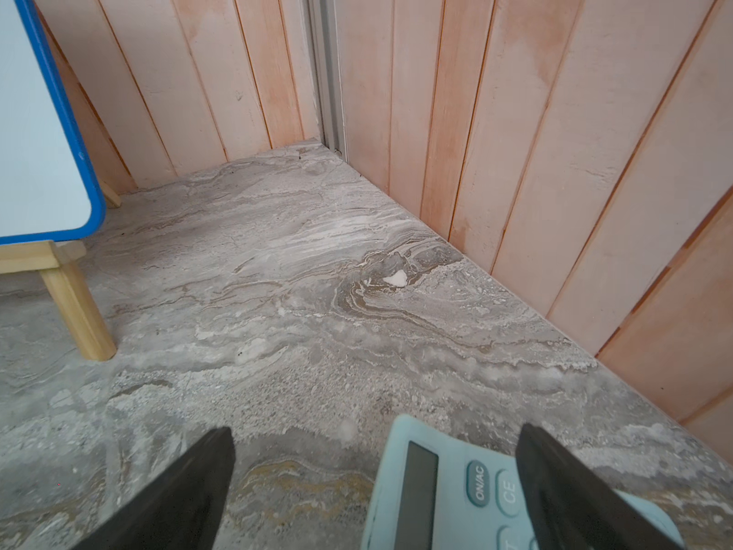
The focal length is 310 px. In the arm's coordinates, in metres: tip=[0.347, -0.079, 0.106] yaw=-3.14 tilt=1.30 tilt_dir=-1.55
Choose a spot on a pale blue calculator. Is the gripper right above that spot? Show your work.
Pale blue calculator: at (431, 495)
Going straight down, the gripper lands at: (387, 499)
Gap right in the image ≈ 0.020 m
Gap up in the image ≈ 0.003 m
Image right, in the arm's axes = (cos(yaw), sin(yaw)) = (cos(-3.14), sin(-3.14)) = (-1.000, -0.002)
Image up, in the arm's axes = (-sin(yaw), cos(yaw)) = (0.002, -1.000)
Move = gap right · image right + gap up · image up = 0.020 · (-1.000, -0.002) + 0.003 · (0.002, -1.000) = (-0.020, -0.003) m
New position = tip + move = (0.347, -0.079) + (-0.020, -0.003) = (0.327, -0.082) m
Distance to move = √((-0.020)² + (-0.003)²) = 0.02022 m
Lined up (within 0.02 m)? 0.02022 ≥ 0.02, so no
